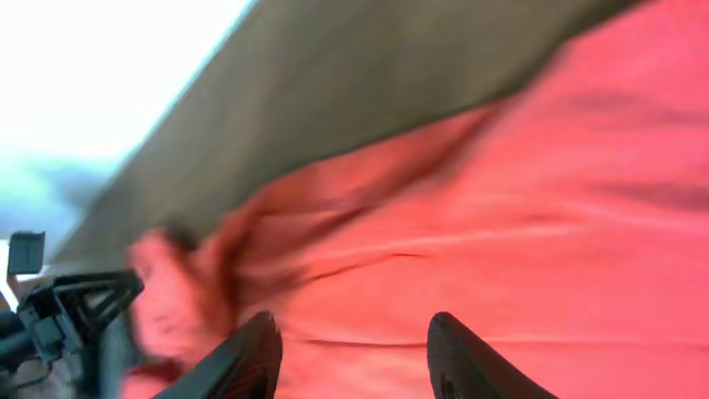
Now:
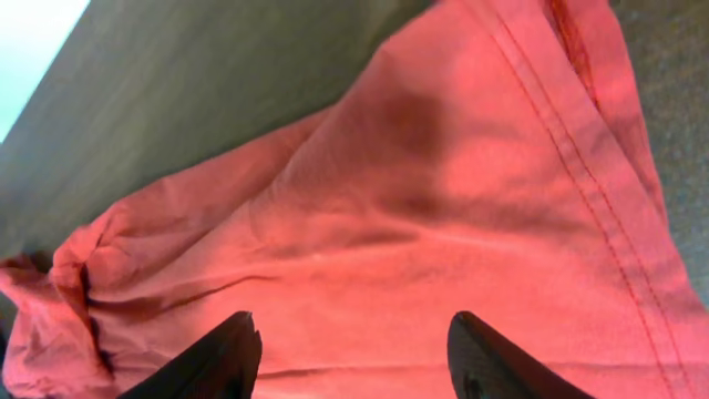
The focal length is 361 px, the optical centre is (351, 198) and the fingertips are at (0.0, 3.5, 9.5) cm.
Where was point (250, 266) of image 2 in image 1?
[399, 245]
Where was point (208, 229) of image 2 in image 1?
[359, 210]
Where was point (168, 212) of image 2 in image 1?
[319, 194]
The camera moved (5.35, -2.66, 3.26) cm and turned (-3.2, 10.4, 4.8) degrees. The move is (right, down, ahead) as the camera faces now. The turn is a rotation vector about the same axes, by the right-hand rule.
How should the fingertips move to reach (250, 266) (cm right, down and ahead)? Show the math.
Same point in image 1: (399, 245)
Lens distortion: small
With the camera's turn undone = (399, 245) rotated by (3.2, -10.4, -4.8) degrees = (336, 223)
Parallax in x = 336 - 250 = 86 px
Pixels from centre = 336 - 351 = -15 px
Depth = (focal length * move right - pixels from centre * move ahead) / parallax = (361 * 5.35 - (-15) * 3.26) / 86 = (1931.35 - (-48.9)) / 86 = 1980.25 / 86 = 23.0 cm
Right of the camera = (x - centre x) * depth / focal length = (250 - 351) * 23.0 / 361 = -6.4 cm
Down from the camera = (y - centre y) * depth / focal length = (266 - 198) * 23.0 / 361 = 4.3 cm
From the fingertips = (right, down, depth) - fingertips = (-6.4, 4.3, 23.0) - (0.0, 3.5, 9.5) = (-6.4, 0.8, 13.5) cm
Would closing now pinch that exact spot? no
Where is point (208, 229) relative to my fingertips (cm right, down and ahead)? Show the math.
Same point in image 1: (359, 210)
Lens distortion: small
With the camera's turn undone = (359, 210) rotated by (3.2, -10.4, -4.8) degrees = (293, 192)
Parallax in x = 293 - 208 = 85 px
Pixels from centre = 293 - 351 = -58 px
Depth = (focal length * move right - pixels from centre * move ahead) / parallax = (361 * 5.35 - (-58) * 3.26) / 85 = (1931.35 - (-189.08)) / 85 = 2120.43 / 85 = 24.9 cm
Right of the camera = (x - centre x) * depth / focal length = (208 - 351) * 24.9 / 361 = -9.9 cm
Down from the camera = (y - centre y) * depth / focal length = (229 - 198) * 24.9 / 361 = 2.1 cm
From the fingertips = (right, down, depth) - fingertips = (-9.9, 2.1, 24.9) - (0.0, 3.5, 9.5) = (-9.9, -1.4, 15.4) cm
Would closing now pinch that exact spot? no
